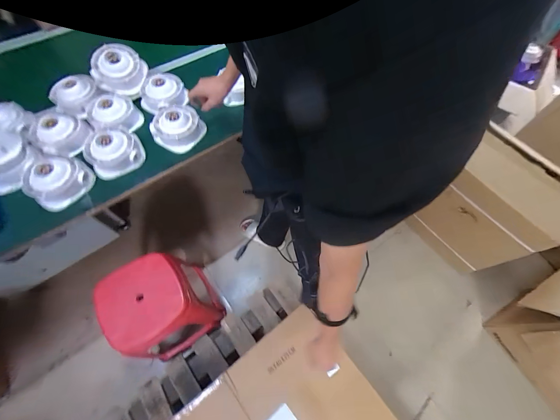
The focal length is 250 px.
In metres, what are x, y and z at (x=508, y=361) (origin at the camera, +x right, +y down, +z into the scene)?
(1.082, 0.719, 1.177)

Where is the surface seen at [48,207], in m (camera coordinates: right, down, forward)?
(-0.582, -0.006, 0.624)

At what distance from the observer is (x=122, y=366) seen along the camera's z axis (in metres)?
1.032

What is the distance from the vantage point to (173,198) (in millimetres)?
1487

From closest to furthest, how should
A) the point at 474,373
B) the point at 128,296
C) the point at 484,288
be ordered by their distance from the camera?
the point at 128,296 → the point at 474,373 → the point at 484,288

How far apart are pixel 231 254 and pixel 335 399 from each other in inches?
32.04

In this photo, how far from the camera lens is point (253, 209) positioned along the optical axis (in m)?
1.519

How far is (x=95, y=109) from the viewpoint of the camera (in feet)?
2.346

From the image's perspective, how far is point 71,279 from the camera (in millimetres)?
1156

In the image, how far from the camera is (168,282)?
0.851 m

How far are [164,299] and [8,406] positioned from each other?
892 millimetres

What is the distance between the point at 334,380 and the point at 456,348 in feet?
2.195

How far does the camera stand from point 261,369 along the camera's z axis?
3.065ft

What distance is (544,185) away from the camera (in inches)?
37.47

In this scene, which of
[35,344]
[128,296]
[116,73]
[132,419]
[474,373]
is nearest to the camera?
[116,73]

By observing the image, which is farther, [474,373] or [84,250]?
[474,373]

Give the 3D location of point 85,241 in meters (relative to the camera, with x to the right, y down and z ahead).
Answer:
(-0.809, 0.132, 1.030)

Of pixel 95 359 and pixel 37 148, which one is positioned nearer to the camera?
pixel 37 148

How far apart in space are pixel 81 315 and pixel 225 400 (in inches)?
28.82

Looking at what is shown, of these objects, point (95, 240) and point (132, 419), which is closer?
point (132, 419)

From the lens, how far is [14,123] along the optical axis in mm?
678

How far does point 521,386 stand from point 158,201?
205.2 cm

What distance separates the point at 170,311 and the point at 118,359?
1.587ft
